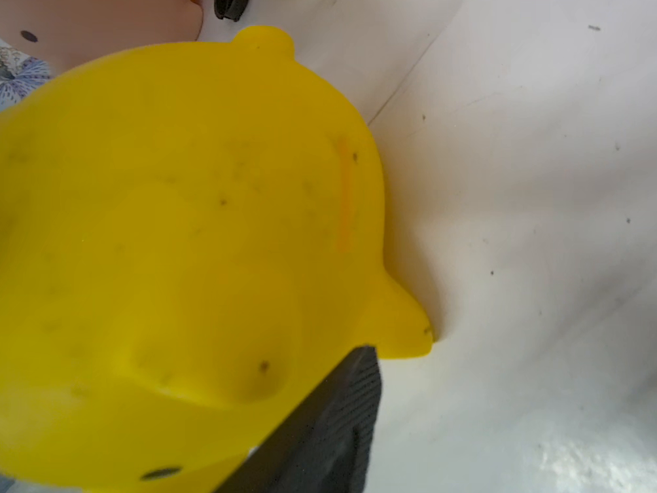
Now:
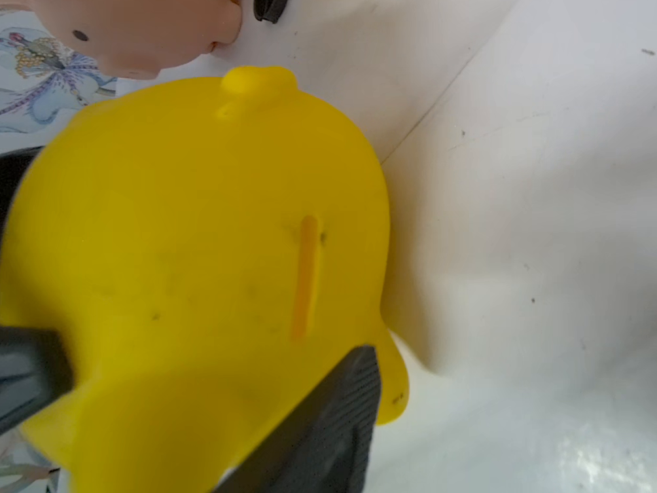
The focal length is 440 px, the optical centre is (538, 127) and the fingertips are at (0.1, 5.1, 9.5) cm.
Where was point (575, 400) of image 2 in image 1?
[534, 362]
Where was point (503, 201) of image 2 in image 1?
[466, 177]
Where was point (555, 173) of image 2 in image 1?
[513, 147]
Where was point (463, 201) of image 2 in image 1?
[429, 178]
